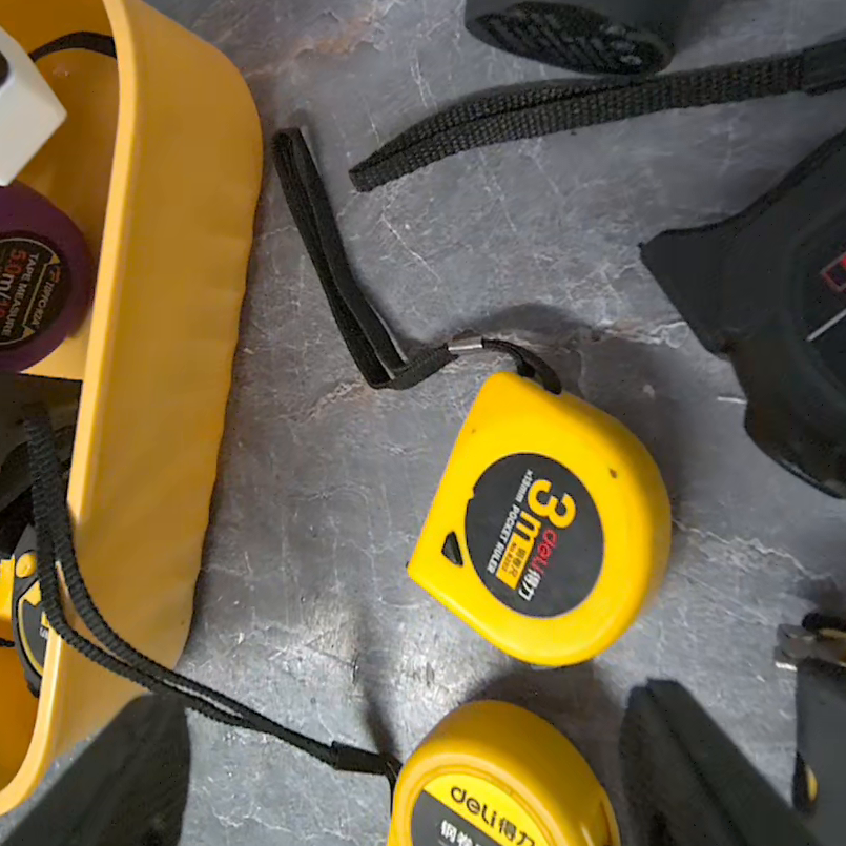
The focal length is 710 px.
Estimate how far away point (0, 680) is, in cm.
26.5
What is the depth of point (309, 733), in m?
0.23
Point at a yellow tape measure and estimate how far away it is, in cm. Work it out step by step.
Pixel: (540, 556)
Edges: (501, 648), (599, 410)
Size in the image = √((599 − 501)² + (648 − 410)²) = 257 px
Real size ≈ 5.8 cm
Distance from the camera = focal length × real size / size in the image = 710 × 5.8 / 257 = 16.0 cm
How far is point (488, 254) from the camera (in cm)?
20.0
